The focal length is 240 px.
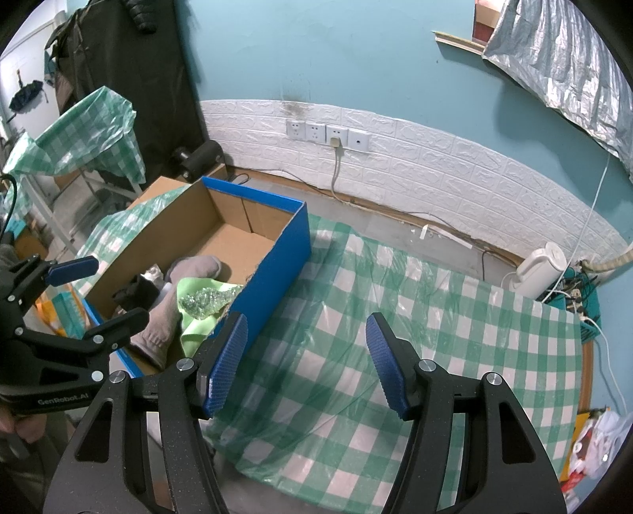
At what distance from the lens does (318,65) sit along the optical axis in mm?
623

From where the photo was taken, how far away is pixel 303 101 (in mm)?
761

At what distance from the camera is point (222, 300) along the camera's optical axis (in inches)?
10.65

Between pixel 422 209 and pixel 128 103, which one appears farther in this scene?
pixel 422 209

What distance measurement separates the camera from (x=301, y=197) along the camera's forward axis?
1066mm

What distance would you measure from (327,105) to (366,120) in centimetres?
14.7

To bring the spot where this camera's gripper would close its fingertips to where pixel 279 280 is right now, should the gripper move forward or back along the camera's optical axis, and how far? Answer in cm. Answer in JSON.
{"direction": "forward", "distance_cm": 19.7}

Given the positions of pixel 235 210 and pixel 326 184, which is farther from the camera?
pixel 326 184

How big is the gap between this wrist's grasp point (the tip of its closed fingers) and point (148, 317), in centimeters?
11.6

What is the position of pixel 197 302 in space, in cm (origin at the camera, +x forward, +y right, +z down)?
(26.7, -12.9, 5.5)

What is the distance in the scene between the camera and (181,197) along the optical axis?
382mm

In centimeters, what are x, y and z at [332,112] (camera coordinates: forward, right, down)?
(74.9, 9.3, -50.4)

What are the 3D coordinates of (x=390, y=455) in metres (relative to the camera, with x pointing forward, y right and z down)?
(0.220, 0.108, 0.255)

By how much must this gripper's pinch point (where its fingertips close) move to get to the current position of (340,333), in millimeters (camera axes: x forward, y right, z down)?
(193, 47, 70)

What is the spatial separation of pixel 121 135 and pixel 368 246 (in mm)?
755

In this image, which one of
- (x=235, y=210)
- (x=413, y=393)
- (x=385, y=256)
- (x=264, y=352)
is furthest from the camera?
(x=235, y=210)

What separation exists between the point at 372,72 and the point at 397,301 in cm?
67.0

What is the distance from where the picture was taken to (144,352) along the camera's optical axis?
0.25m

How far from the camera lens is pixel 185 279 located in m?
0.32

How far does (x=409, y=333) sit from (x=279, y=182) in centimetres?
96.8

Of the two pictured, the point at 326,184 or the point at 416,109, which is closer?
the point at 416,109

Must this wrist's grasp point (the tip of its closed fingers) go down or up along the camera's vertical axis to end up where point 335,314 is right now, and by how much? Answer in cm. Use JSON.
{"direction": "down", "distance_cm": 4.5}

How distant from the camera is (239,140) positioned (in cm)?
104.5

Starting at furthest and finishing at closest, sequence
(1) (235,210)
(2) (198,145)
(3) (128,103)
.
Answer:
(2) (198,145) > (3) (128,103) > (1) (235,210)

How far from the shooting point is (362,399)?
0.897 ft

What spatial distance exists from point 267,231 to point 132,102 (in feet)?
2.84

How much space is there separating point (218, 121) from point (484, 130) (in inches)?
43.69
